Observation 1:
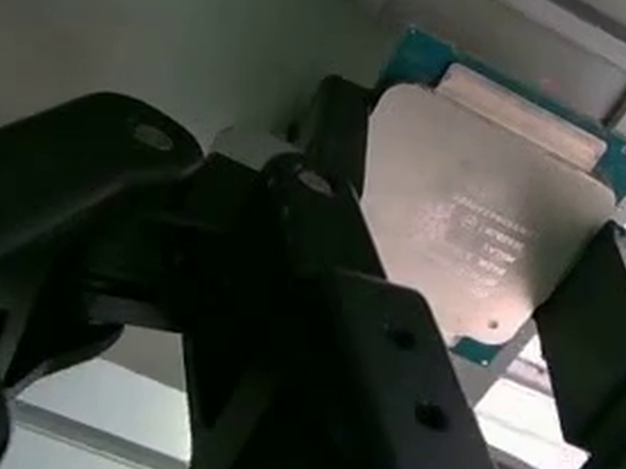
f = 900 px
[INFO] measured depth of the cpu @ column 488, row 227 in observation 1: 14.3 centimeters
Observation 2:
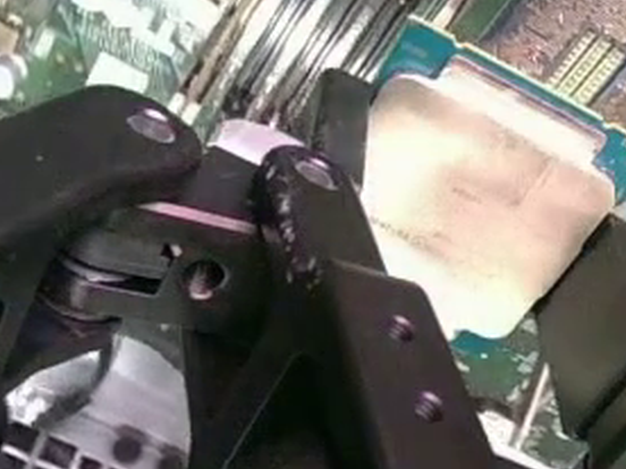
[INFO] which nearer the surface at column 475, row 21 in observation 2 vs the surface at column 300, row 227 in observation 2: the surface at column 300, row 227 in observation 2
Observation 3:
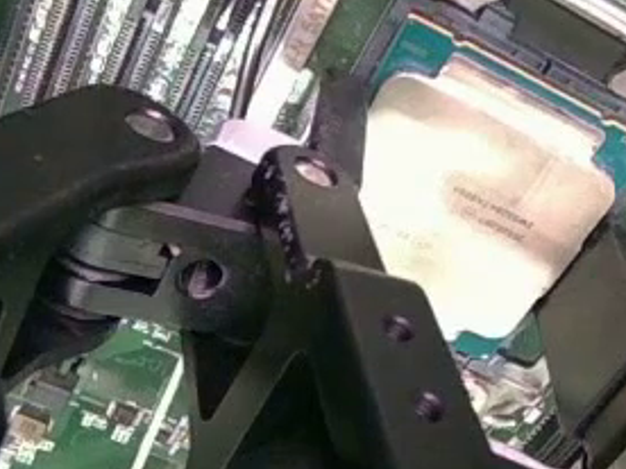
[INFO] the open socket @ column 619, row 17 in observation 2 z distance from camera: 20.5 centimeters
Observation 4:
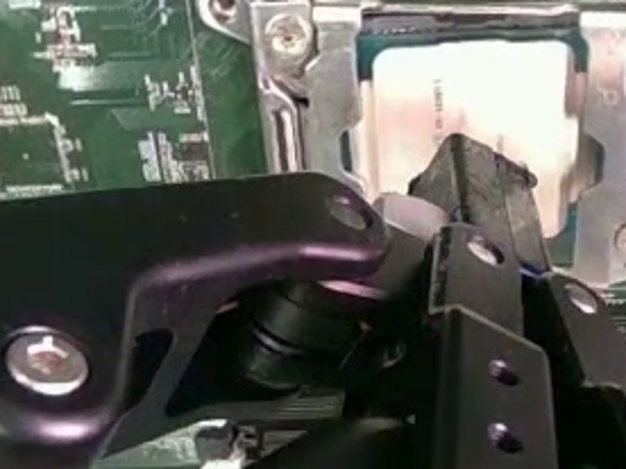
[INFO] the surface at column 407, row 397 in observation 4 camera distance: 9.4 centimeters
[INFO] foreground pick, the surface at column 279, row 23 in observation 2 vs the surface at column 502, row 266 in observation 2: the surface at column 502, row 266 in observation 2
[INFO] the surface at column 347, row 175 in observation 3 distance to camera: 11.7 centimeters
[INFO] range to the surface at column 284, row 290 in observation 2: 9.7 centimeters
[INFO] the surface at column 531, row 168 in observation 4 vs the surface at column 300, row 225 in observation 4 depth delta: 7.1 centimeters
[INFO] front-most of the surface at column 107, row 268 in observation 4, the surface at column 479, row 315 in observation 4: the surface at column 107, row 268 in observation 4
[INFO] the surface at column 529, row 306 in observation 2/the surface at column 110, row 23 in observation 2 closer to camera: the surface at column 529, row 306 in observation 2
